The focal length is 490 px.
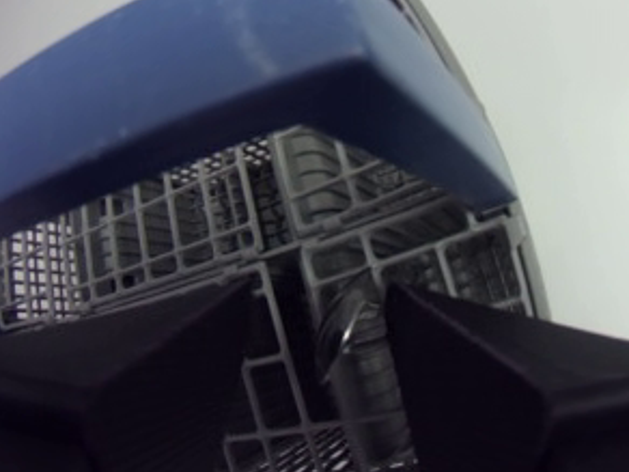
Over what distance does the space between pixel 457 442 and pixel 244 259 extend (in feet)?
0.276

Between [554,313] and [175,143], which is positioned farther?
[554,313]

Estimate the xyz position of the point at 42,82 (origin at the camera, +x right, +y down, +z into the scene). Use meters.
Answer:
(-0.029, -0.015, 0.045)

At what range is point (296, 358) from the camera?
0.436 feet

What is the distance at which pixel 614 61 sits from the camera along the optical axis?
0.203 m

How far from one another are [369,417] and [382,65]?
0.333 ft

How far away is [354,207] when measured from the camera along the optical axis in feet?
0.429

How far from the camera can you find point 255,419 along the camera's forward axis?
0.135m

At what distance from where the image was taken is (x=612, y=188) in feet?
0.662

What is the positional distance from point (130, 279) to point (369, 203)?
8.7 cm

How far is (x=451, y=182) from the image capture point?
7.7 cm

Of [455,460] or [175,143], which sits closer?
[175,143]

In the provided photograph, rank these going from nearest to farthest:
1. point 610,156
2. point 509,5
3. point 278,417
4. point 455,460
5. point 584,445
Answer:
point 584,445, point 455,460, point 278,417, point 610,156, point 509,5

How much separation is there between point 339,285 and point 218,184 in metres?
0.056

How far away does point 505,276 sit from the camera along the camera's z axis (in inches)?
4.52

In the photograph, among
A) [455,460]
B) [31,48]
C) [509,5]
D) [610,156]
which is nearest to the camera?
[455,460]

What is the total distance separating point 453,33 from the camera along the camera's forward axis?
24.1cm

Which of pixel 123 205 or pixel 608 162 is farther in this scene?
pixel 608 162

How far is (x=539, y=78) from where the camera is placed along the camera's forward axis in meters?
0.220

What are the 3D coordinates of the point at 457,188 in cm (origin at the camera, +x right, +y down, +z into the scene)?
(2.4, -0.8, 8.1)

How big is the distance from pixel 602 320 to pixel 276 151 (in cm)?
17.0

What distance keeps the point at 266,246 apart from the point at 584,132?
0.555 feet

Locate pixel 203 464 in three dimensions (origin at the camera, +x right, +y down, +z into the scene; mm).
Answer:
(-21, 44, 84)
